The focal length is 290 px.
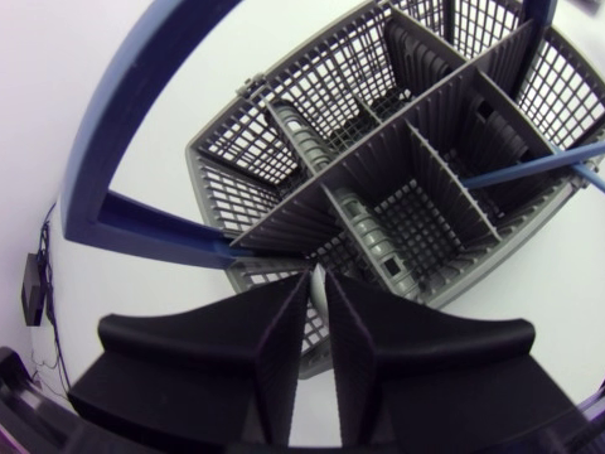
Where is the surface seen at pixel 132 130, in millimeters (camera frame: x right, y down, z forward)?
(-36, -19, 50)

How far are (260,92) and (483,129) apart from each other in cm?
13.3

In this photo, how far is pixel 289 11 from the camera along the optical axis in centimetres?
30.3

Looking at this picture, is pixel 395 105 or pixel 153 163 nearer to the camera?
pixel 395 105

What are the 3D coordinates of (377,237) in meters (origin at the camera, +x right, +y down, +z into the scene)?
(0.038, 0.006, 0.140)

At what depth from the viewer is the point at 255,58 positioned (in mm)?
312

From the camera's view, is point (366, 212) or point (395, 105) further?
point (395, 105)

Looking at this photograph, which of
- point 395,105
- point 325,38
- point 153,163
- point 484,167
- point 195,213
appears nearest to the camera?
point 325,38

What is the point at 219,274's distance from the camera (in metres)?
0.290

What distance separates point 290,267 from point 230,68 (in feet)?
0.935

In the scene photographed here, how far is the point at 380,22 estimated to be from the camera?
0.458 ft

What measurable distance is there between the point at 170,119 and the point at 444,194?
37.5 centimetres

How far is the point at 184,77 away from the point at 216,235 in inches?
13.91

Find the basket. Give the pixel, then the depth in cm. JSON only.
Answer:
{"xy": [222, 189], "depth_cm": 17.8}

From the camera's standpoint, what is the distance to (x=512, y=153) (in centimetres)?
11.8

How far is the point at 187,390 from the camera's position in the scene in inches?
1.36

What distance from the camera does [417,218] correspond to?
0.681ft

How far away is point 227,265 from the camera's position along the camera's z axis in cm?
13.8
